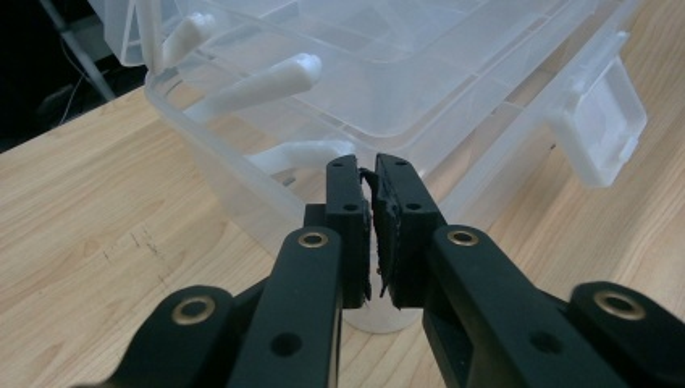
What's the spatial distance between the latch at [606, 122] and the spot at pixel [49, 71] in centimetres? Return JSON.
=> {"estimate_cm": 212.8}
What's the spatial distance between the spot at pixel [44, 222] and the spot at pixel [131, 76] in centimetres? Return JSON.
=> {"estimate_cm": 178.7}
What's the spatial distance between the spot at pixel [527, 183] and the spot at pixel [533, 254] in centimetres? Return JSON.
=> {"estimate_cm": 5.9}
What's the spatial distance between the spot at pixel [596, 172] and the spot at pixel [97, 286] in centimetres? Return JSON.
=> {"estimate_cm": 30.2}
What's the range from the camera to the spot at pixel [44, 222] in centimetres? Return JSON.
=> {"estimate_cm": 27.2}
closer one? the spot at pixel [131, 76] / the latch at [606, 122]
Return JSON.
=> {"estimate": "latch at [606, 122]"}
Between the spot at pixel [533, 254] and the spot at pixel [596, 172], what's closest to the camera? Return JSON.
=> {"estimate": "spot at pixel [596, 172]"}
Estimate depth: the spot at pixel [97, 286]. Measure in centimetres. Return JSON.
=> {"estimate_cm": 22.9}
